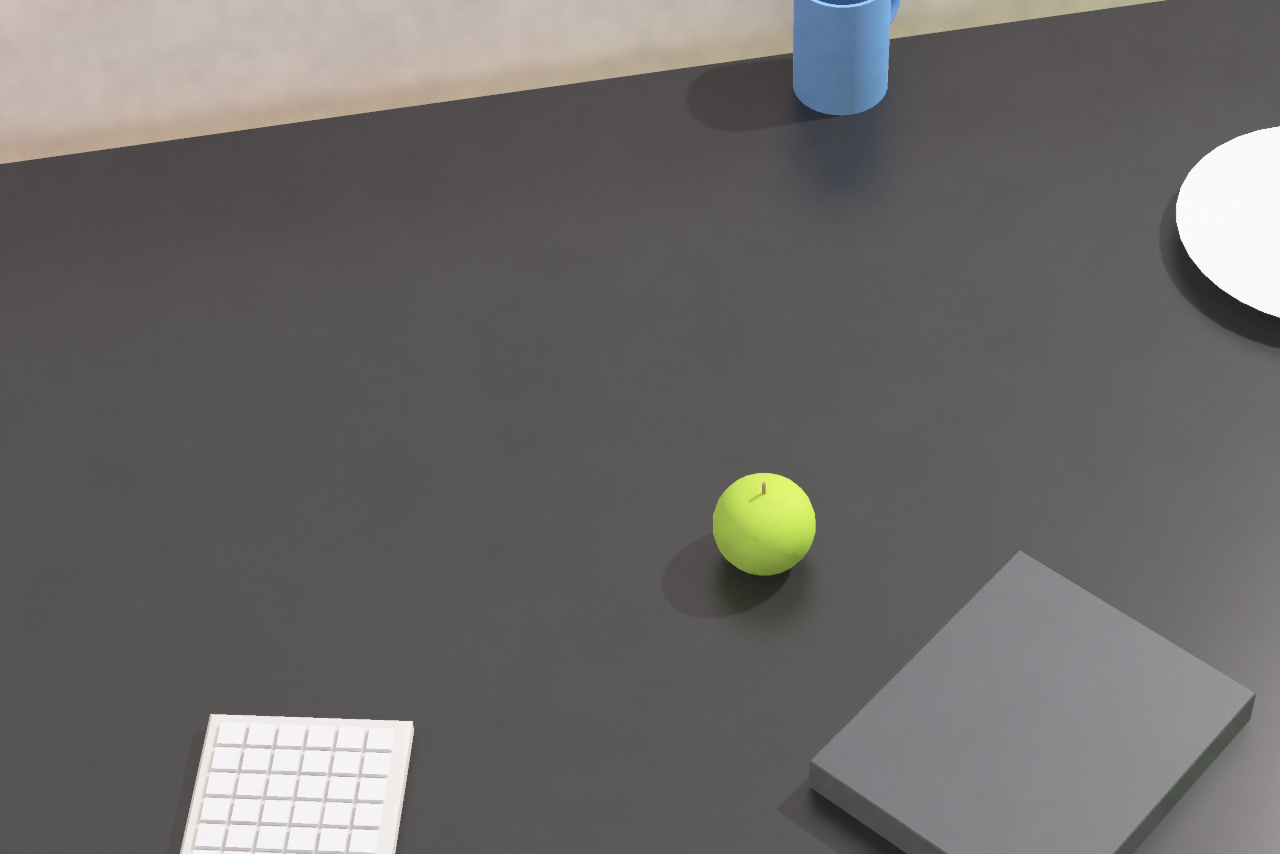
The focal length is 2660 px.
From this vantage point, how far off is the spot at pixel <888, 801> in meters? Tell me briefly. -> Roughly 1.61 m.
From where the camera stands, is the spot at pixel <887, 17> or the box near <1032, 728> closer? Answer in a sentence. -> The box near <1032, 728> sits closer.
What's the distance to the spot at pixel <208, 775> from the camera position in meters? Tell me briefly. -> Estimated at 1.66 m.
Could you check if the spot at pixel <808, 61> is closer to the camera than 2.8 m? (yes/no) -> Yes.
Checking: how far is the spot at pixel <40, 158> from my camera right now in meters? Answer in a sentence. -> I'd estimate 2.07 m.
